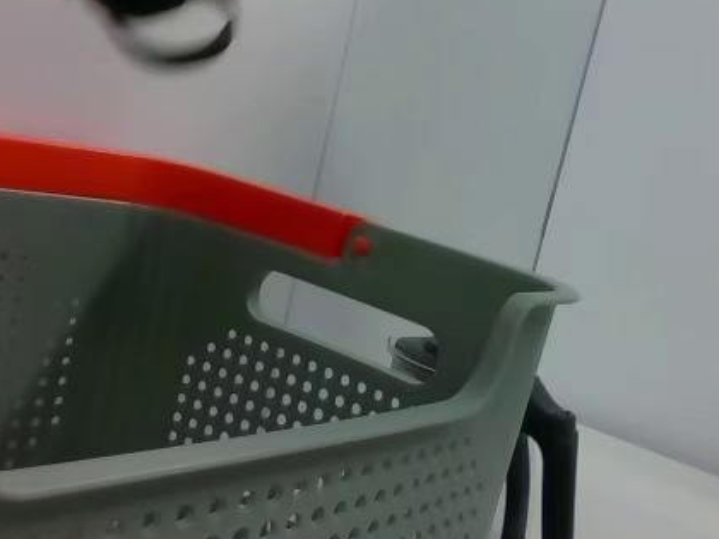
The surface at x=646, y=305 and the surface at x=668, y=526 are 26 centimetres apart.
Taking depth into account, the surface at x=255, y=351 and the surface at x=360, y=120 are 24 centimetres apart.
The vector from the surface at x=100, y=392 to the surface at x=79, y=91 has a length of 15 centimetres.
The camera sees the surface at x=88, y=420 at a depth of 52 centimetres.
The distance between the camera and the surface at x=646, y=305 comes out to 95 centimetres.
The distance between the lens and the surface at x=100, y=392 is 52 centimetres.
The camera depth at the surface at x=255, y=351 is 51 centimetres.
